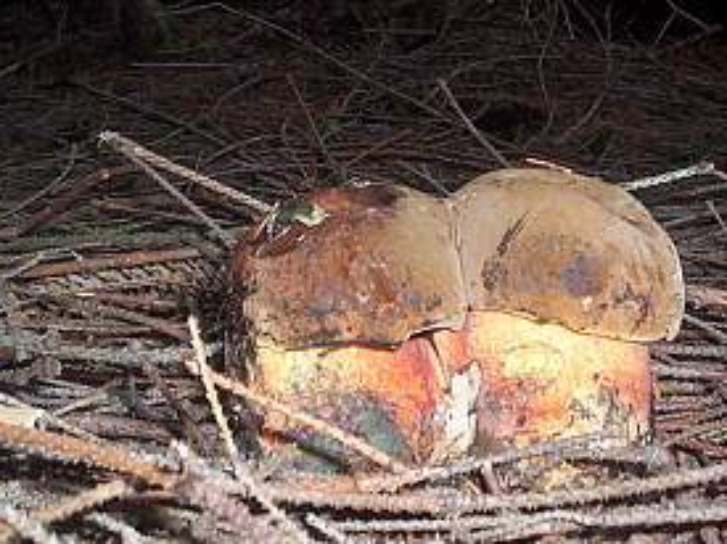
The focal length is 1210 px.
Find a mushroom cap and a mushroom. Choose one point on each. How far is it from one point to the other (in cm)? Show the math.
Mushroom cap: pixel (350, 268), depth: about 44.0 cm
Mushroom: pixel (559, 307), depth: about 45.2 cm
Gap in the image plane: about 7.8 cm
Depth gap = 45.2 - 44.0 = 1.2 cm
Distance = sqrt(gap in the image plane^2 + depth gap^2) = sqrt(7.8^2 + 1.2^2) = 7.9 cm
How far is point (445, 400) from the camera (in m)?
0.471
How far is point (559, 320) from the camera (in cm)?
45.5
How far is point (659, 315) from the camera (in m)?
0.469
